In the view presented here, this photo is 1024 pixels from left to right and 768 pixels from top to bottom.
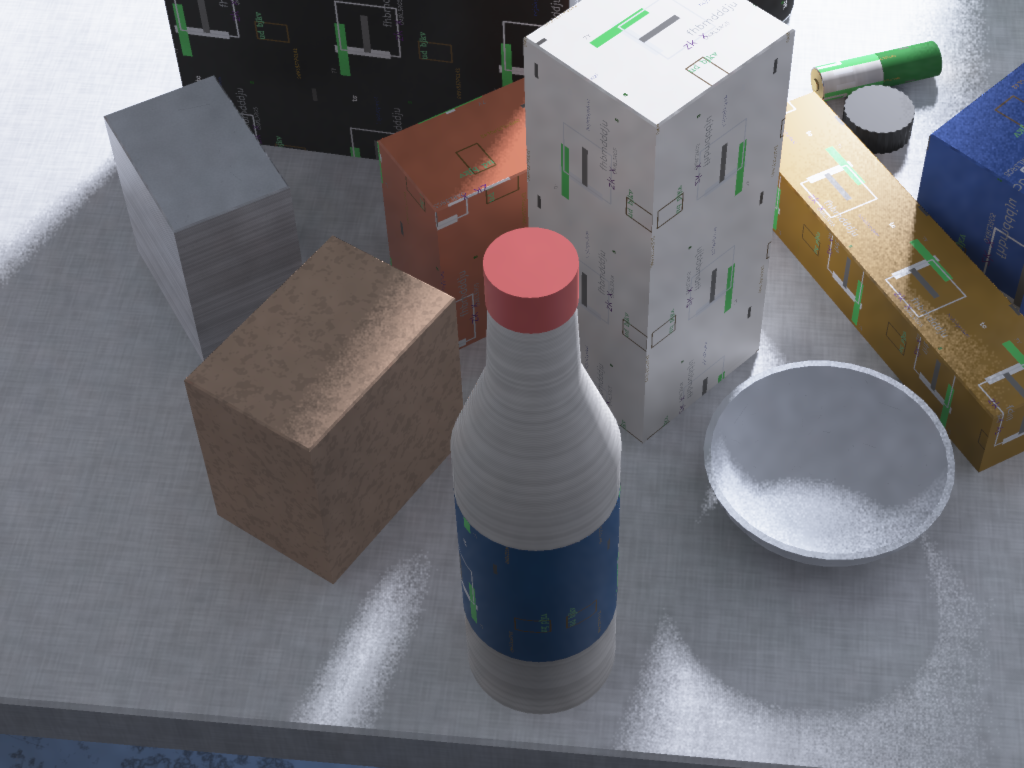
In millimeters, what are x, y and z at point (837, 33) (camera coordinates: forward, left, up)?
(1011, -172, 185)

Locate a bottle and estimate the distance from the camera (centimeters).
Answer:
(537, 489), 64.7 centimeters

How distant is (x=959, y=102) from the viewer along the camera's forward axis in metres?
0.975

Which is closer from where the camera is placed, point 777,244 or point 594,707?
point 594,707

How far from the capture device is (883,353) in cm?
86.5

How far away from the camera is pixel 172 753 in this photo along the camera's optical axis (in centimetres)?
156.5

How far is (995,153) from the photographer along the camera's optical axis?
84.1cm

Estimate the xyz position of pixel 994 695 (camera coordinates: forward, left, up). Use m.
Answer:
(0.759, -0.191, -0.123)

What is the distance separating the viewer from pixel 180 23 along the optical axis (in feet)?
3.000

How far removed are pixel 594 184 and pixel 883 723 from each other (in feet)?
0.788

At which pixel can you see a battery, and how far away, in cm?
(877,70), 96.8 cm

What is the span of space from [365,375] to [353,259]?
0.063 meters

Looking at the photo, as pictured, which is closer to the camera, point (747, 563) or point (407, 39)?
point (747, 563)

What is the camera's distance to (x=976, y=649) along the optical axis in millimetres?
772

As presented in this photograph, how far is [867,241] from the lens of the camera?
862 millimetres

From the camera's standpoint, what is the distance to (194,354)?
34.71 inches

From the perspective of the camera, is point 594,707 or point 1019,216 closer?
point 594,707

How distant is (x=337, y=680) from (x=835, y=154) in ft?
1.123

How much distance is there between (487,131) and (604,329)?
0.103 m
